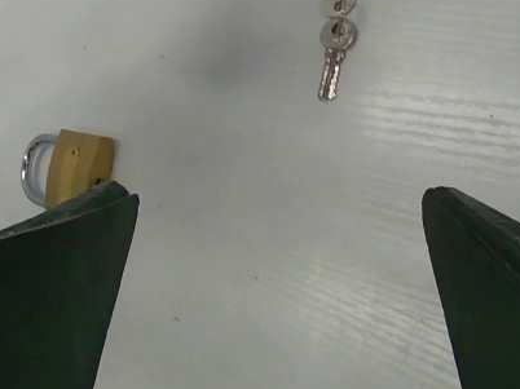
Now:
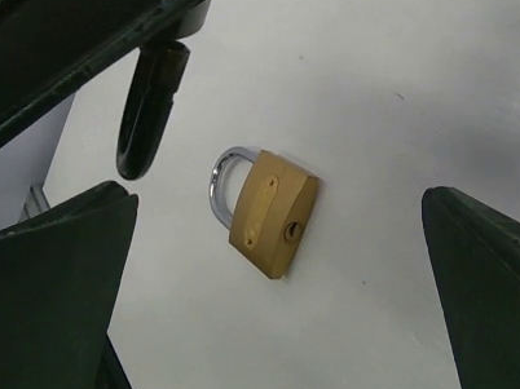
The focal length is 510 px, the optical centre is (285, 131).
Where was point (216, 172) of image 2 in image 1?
[26, 159]
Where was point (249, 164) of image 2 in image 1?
[52, 146]
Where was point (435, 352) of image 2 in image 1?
[214, 233]
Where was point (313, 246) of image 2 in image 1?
hidden
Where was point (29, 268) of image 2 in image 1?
on the gripper
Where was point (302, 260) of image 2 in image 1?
hidden
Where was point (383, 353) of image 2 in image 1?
[181, 251]
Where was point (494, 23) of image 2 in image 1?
out of view
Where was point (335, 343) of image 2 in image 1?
[147, 261]
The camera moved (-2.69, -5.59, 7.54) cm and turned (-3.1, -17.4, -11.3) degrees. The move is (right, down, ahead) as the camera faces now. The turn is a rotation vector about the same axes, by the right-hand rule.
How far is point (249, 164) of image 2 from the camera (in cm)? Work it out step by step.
Same point in image 1: (52, 146)
Lens distortion: small
Corrected for the turn = (52, 146) rotated by (3.1, 17.4, 11.3) degrees = (224, 91)
Shift in y = 91 - 164 = -73 px
Pixels from centre = 91 - 131 = -40 px
Depth = (focal length · move down - pixels from centre · move ahead) / shift = (510 · (-5.59) - (-40) · 7.54) / (-73) = (-2850.9 - (-301.6)) / (-73) = -2549.3 / (-73) = 34.9 cm
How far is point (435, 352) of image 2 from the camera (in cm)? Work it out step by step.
Same point in image 1: (214, 233)
Lens distortion: small
Corrected for the turn = (214, 233) rotated by (3.1, 17.4, 11.3) degrees = (353, 204)
Shift in y = 204 - 352 = -148 px
Pixels from centre = 204 - 131 = 73 px
Depth = (focal length · move down - pixels from centre · move ahead) / shift = (510 · (-5.59) - 73 · 7.54) / (-148) = (-2850.9 - 550.42) / (-148) = -3401.32 / (-148) = 23.0 cm
